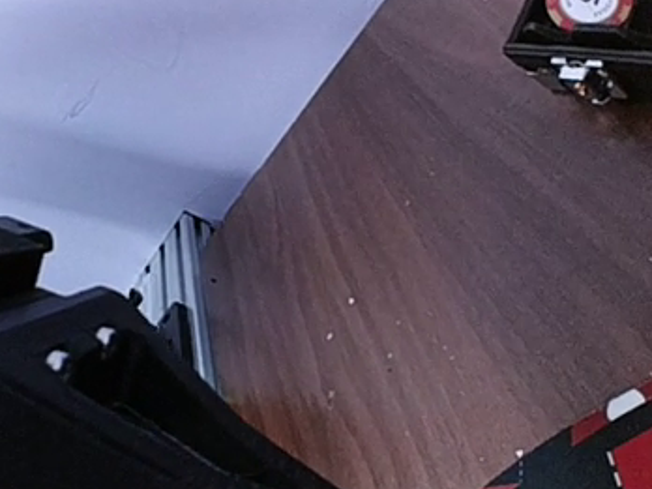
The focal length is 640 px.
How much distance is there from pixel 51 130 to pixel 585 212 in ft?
1.472

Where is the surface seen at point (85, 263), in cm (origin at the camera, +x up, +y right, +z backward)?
(-1.8, -24.0, -60.5)

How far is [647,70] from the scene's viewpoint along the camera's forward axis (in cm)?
20.3

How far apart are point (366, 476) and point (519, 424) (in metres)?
0.083

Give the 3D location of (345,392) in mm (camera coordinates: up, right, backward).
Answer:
(-74, 10, -312)

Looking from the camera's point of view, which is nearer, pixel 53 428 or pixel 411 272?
pixel 53 428

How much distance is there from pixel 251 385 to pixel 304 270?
0.078 metres

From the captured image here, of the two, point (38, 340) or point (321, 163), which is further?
point (321, 163)

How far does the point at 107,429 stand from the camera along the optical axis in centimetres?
8.8

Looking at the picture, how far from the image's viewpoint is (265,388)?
1.222 feet

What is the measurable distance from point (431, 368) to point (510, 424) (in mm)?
53

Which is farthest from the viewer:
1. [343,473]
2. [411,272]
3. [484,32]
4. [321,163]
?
[321,163]

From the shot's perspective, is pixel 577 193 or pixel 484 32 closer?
pixel 577 193

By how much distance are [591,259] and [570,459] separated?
0.075m

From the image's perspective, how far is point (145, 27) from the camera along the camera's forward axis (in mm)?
487

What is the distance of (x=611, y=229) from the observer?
0.740 feet

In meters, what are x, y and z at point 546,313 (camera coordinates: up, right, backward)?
(-0.026, 0.085, -0.236)

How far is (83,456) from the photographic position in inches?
3.31

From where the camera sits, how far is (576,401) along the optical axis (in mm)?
209

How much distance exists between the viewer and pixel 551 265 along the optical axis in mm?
243

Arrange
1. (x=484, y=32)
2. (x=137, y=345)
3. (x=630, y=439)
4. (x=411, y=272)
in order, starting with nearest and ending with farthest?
1. (x=137, y=345)
2. (x=630, y=439)
3. (x=411, y=272)
4. (x=484, y=32)

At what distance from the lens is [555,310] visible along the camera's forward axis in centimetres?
23.3

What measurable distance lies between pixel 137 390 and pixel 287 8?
44.4 cm
